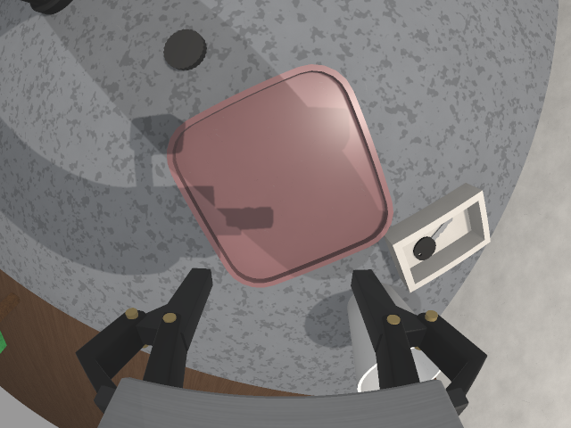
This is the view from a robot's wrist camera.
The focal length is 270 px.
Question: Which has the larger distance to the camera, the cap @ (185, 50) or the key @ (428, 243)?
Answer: key

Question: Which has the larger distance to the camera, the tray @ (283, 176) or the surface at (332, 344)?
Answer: surface at (332, 344)

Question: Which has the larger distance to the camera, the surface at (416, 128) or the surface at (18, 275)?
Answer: surface at (18, 275)

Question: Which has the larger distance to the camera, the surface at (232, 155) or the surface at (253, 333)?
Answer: surface at (253, 333)

